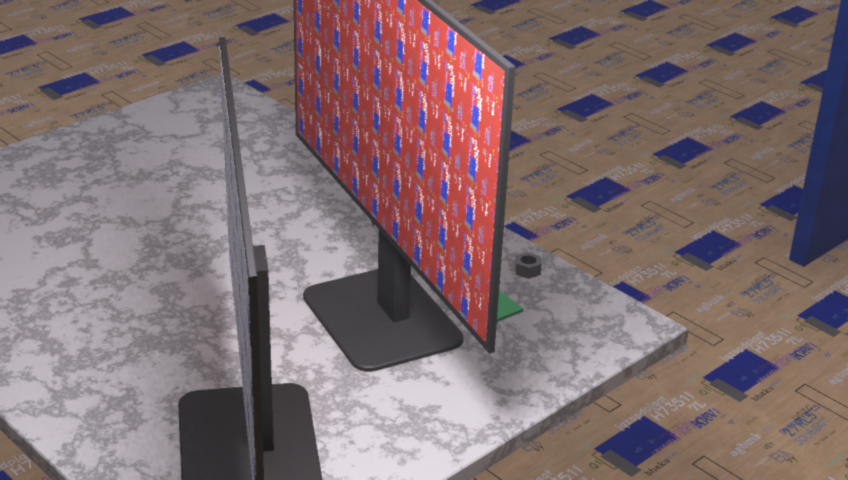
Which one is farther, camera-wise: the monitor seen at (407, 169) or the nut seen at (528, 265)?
The nut is deeper.
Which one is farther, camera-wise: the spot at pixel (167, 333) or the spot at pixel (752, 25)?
The spot at pixel (752, 25) is deeper.
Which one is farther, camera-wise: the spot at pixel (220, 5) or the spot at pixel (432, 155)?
The spot at pixel (220, 5) is deeper.
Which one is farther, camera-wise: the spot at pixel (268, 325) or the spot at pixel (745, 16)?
The spot at pixel (745, 16) is deeper.
